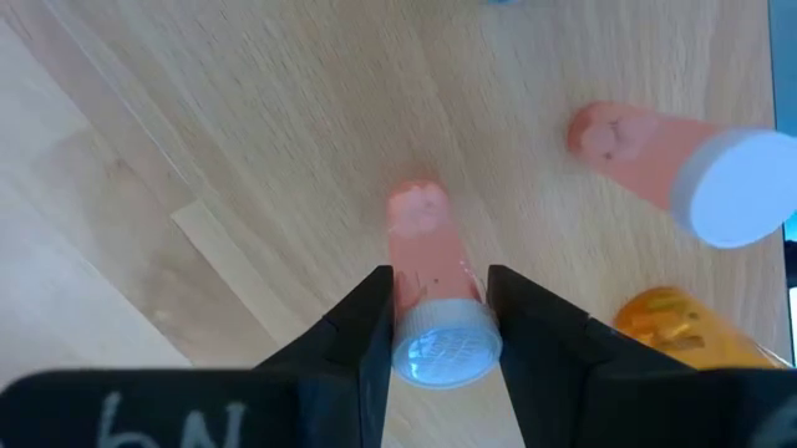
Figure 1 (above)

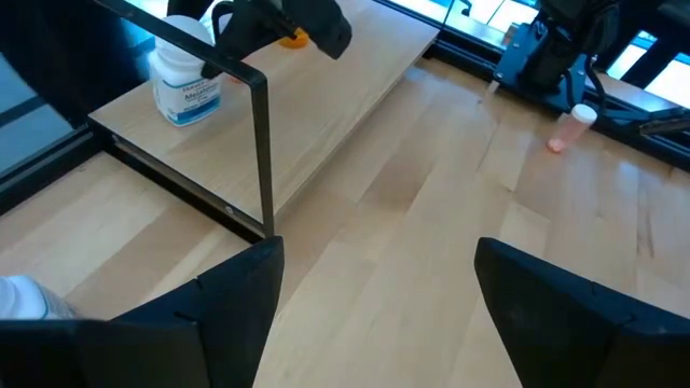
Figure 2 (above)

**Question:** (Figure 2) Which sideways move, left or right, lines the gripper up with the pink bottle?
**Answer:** right

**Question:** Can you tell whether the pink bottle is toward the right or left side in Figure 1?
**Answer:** right

